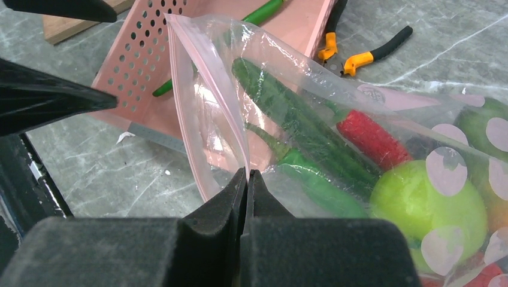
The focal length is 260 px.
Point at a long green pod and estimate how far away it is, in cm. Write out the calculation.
Location: (332, 198)
Opposite edges: (297, 181), (313, 162)
Span in the image = √((313 − 297)² + (181 − 162)²) = 25 px
Physical span ≈ 2.0 cm
Depth = focal length × physical span ÷ span in the image = 260 × 2.0 ÷ 25 = 20.8 cm
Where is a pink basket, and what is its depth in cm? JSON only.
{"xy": [135, 72], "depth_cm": 31.4}
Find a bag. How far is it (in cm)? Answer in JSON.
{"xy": [355, 158], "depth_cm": 20.9}
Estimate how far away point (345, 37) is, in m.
0.33
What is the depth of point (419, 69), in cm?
30.0
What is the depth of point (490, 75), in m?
0.28
